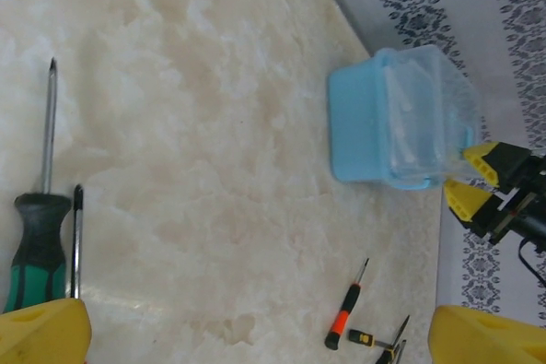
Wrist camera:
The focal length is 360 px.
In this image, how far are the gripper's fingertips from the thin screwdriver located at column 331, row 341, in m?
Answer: 0.362m
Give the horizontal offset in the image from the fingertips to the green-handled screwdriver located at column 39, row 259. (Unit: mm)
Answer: 111mm to the left
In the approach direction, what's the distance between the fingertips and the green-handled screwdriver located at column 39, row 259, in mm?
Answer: 76mm
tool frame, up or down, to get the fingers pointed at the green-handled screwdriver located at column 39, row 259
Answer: down
